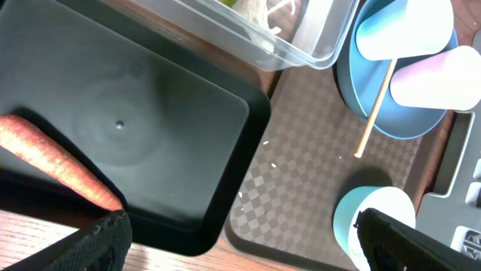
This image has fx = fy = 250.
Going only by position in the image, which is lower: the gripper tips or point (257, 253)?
point (257, 253)
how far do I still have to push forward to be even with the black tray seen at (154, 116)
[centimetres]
around 17 centimetres
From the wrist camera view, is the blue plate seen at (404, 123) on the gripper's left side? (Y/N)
N
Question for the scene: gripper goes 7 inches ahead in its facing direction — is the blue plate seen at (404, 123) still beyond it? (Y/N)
Y
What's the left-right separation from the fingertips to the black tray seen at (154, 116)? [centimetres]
left: 9 centimetres
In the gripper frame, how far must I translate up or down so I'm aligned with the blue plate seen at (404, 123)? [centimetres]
down: 7 centimetres
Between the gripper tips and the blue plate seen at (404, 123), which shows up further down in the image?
the gripper tips
